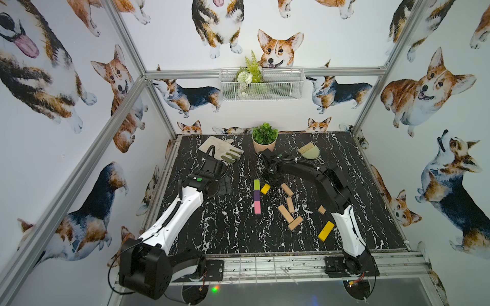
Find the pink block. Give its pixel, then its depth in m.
(257, 205), 0.921 m
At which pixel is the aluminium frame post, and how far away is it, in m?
(111, 5), 0.714 m
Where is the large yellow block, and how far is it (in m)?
(328, 227), 0.857 m
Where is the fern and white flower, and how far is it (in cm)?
(251, 73), 83.4 cm
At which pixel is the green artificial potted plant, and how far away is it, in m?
(265, 134), 1.028 m
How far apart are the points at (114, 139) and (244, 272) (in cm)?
72.5
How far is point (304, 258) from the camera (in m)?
0.786
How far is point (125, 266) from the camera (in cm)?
40.5
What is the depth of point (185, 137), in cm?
124.3
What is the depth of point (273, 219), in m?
0.887
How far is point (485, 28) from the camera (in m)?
0.564
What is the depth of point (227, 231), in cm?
85.0
